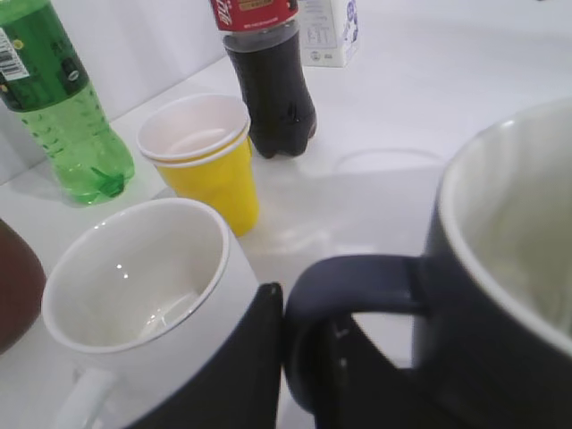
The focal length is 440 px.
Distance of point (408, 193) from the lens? approx. 31.0 centimetres
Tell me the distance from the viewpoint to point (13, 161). approx. 42.4 centimetres
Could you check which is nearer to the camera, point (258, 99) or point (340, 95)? point (258, 99)
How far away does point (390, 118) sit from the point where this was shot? approx. 38.7 centimetres
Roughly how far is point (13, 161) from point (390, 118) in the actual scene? approx. 35.5 centimetres
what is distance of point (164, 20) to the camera approx. 49.3 centimetres
